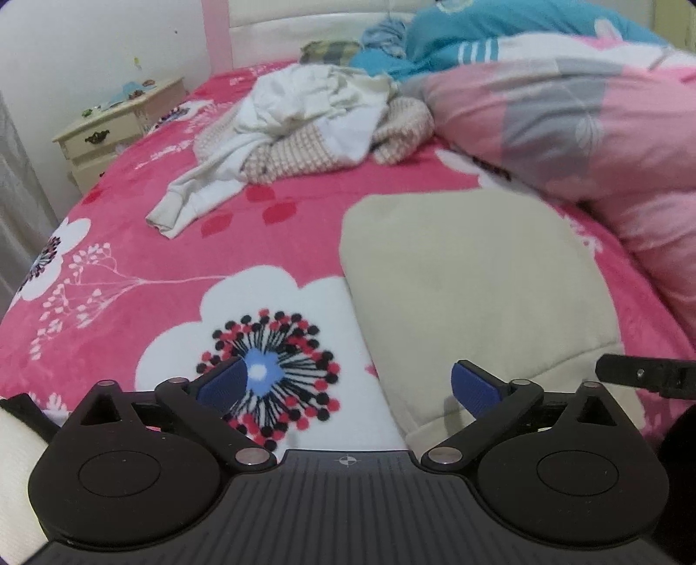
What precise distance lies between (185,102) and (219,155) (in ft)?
1.98

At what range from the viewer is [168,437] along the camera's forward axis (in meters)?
0.06

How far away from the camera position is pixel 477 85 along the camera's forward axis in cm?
38.0

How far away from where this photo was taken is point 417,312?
228 millimetres

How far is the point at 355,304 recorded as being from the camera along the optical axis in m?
0.26

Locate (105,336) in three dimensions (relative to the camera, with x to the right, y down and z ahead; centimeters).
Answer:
(-26.8, 5.9, 27.4)

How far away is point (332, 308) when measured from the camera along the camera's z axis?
0.29 metres

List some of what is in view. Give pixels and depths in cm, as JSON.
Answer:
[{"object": "nightstand", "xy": [117, 126], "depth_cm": 87.7}]

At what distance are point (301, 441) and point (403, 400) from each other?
0.257 feet

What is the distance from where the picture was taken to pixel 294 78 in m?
0.51

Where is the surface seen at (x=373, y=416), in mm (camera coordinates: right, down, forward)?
(16, 97, 220)

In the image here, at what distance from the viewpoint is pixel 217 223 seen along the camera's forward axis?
40.1 cm

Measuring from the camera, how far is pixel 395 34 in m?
0.82

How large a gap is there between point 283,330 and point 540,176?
38.2 centimetres

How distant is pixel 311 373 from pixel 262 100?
493mm

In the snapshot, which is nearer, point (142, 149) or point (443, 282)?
point (443, 282)

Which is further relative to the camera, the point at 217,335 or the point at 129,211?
the point at 129,211

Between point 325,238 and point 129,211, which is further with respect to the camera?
point 129,211
